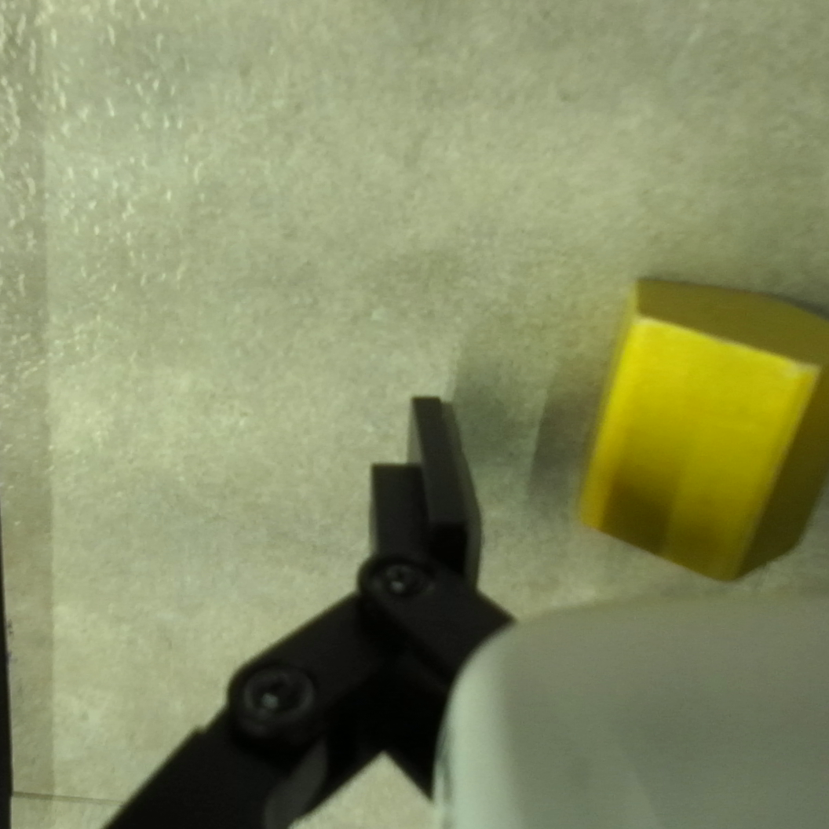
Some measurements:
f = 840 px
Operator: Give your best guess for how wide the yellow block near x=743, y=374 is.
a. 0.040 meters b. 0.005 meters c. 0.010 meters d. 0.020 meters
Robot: a
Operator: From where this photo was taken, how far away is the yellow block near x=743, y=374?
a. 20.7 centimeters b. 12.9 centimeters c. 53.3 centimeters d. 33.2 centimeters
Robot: b
